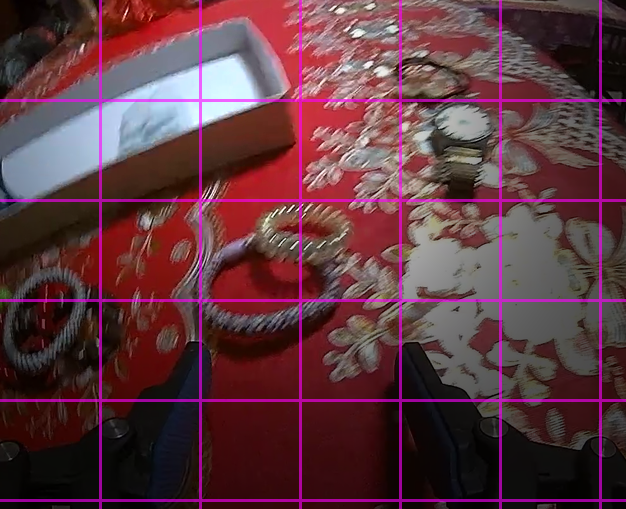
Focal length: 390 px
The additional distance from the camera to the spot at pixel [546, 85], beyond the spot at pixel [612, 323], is 118 millimeters.
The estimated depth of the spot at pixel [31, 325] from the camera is 165 millimeters.
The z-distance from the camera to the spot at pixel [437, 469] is 76 millimeters.
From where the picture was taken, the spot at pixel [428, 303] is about 149 millimeters away.
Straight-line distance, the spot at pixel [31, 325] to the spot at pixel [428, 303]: 195 millimeters.
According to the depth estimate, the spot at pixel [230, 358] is 148 millimeters from the camera.
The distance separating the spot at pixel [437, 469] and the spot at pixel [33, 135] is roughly 475 millimeters.
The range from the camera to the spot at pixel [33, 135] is 347 millimeters.
